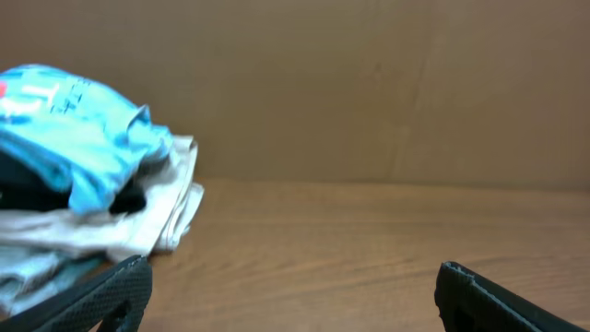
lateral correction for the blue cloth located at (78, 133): Left
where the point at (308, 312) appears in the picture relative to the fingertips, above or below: Below
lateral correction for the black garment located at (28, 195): Left
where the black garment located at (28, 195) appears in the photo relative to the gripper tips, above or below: Above
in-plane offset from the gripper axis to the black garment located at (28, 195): Left: 267 mm, down: 83 mm
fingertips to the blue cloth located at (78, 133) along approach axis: 228 mm
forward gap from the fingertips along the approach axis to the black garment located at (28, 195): 181 mm
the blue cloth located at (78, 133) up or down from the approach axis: Down
